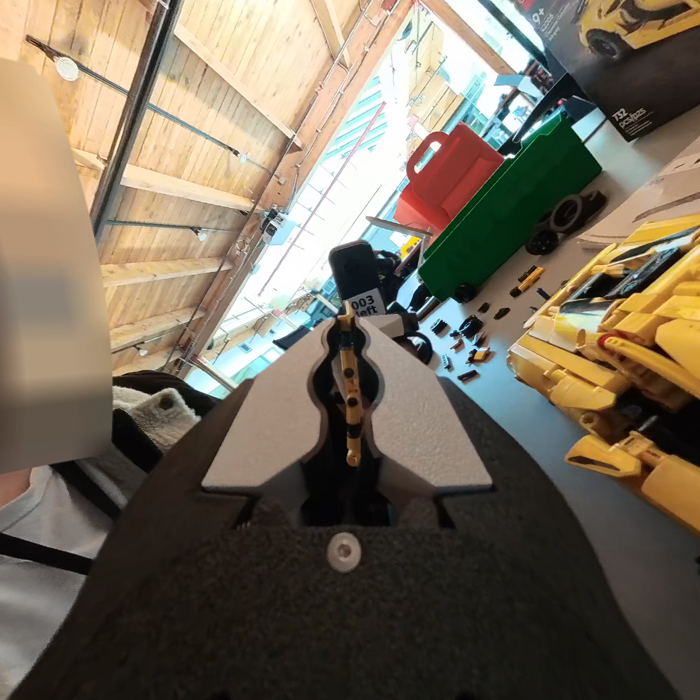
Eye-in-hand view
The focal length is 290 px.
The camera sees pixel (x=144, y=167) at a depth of 10.1 feet.
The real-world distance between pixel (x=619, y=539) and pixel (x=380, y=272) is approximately 9.4 feet.
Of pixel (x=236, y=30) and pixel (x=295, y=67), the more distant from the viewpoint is pixel (x=295, y=67).
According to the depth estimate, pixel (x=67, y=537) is 0.8 feet from the camera.
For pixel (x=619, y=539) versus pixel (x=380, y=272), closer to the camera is pixel (x=619, y=539).
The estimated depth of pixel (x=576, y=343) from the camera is 0.4 feet.
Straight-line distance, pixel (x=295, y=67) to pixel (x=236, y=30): 3.7 feet.
